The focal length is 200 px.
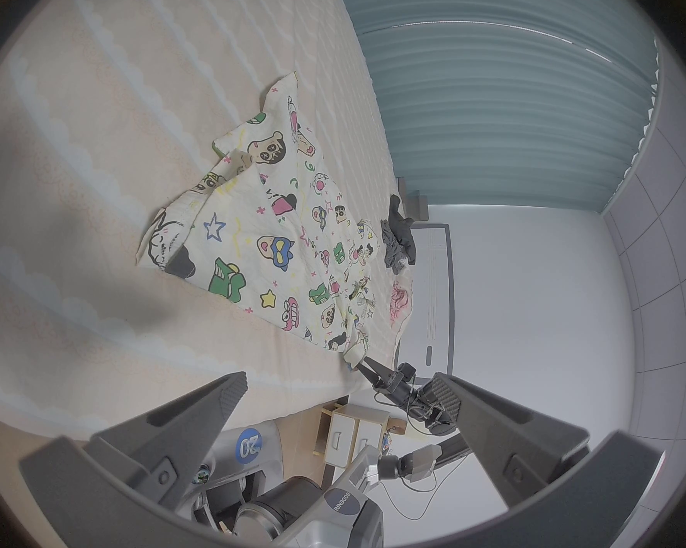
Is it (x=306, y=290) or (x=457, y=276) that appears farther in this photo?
(x=457, y=276)

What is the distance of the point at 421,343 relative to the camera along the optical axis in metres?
1.481

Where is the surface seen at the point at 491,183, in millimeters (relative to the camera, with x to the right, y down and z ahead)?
(1427, -871, 1556)

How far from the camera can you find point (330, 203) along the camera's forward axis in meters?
0.389

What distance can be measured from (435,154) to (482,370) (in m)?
1.828

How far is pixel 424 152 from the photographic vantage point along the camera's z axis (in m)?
1.505

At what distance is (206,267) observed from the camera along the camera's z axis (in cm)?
13.8

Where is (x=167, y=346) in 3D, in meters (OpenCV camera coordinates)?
(-0.138, 0.057, 0.119)

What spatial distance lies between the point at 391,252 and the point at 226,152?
927 millimetres

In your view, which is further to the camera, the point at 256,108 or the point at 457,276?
the point at 457,276

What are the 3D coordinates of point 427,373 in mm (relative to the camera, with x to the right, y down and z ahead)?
(654, 762, 1370)

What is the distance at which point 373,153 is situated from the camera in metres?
0.801

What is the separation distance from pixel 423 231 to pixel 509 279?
0.932 metres

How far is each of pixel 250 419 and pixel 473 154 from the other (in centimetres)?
207.0

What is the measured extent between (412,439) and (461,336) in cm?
87.7

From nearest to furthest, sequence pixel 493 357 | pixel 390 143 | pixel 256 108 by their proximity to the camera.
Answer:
pixel 256 108 → pixel 493 357 → pixel 390 143

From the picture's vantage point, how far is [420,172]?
1.711m

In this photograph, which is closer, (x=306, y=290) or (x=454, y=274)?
(x=306, y=290)

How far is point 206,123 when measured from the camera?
0.461 feet

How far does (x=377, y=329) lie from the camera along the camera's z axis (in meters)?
0.837

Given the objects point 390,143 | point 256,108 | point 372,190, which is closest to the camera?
point 256,108

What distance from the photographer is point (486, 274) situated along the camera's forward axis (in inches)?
61.43

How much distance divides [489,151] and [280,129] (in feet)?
6.189
